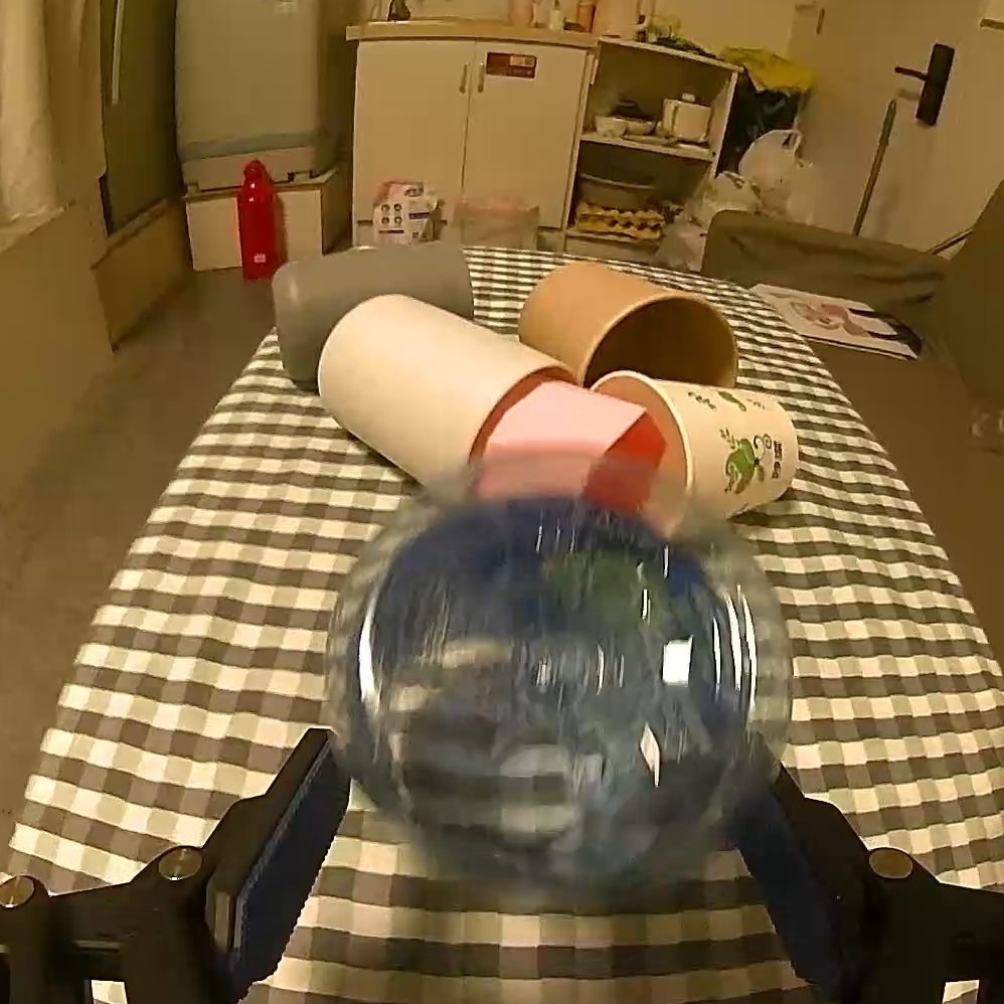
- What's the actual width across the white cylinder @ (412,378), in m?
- approx. 0.07 meters
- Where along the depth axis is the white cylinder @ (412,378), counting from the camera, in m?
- approx. 0.23 meters
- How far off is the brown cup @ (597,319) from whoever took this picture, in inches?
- approx. 10 inches
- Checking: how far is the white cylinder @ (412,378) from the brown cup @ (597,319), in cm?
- approx. 8 centimeters
